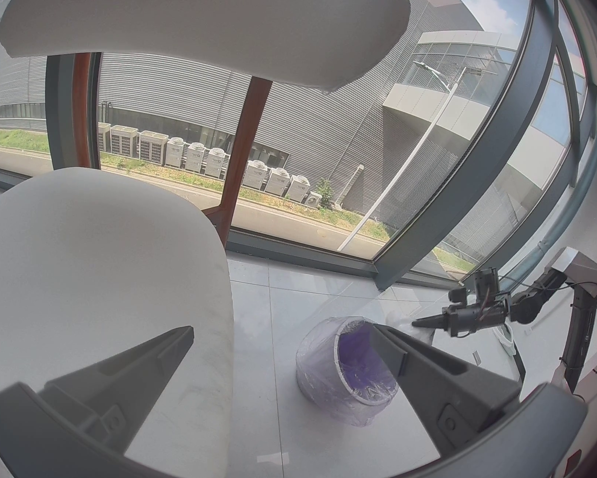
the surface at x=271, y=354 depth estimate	20.6 in
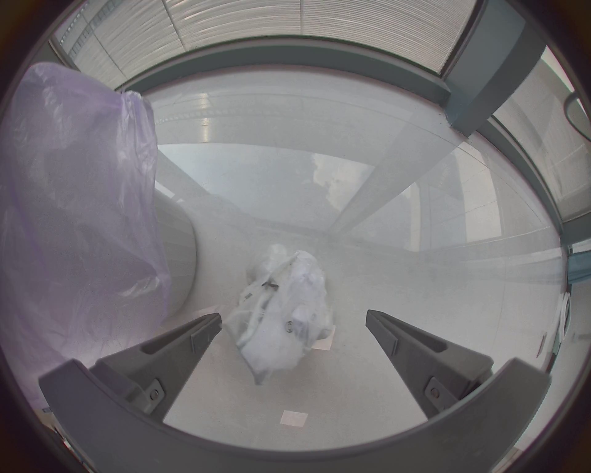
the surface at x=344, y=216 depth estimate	7.2 in
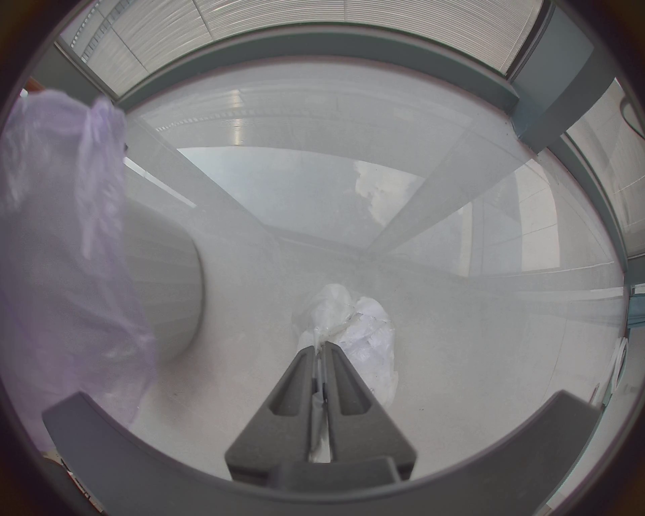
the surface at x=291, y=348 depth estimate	5.4 in
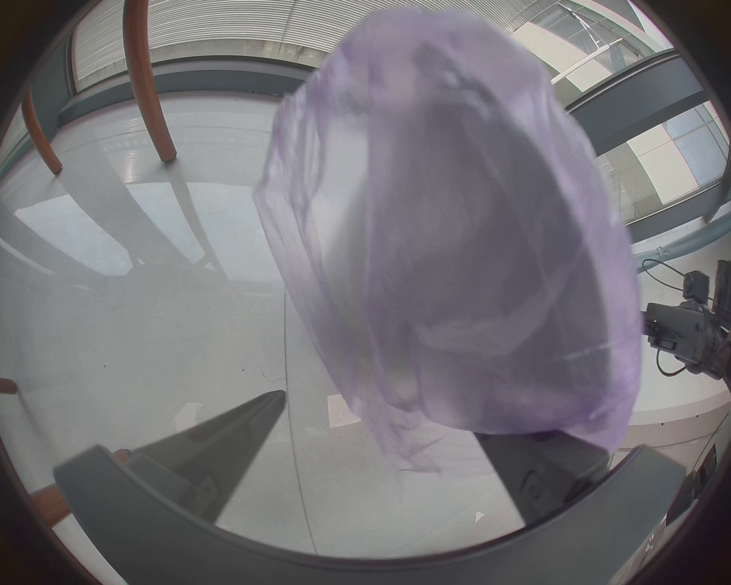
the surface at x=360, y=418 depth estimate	9.3 in
